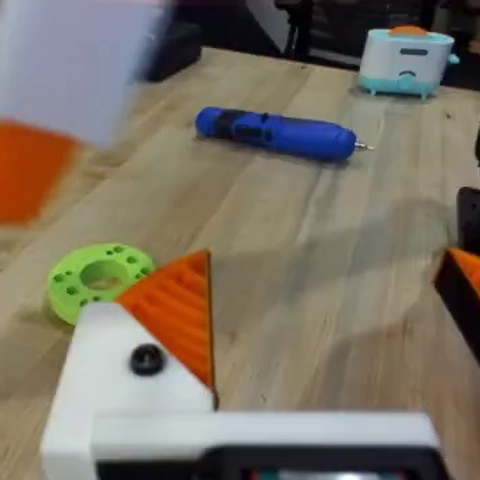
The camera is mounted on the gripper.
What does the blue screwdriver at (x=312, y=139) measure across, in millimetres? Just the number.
42
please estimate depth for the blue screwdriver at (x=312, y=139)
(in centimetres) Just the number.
58.7
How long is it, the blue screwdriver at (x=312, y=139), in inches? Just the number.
9.1
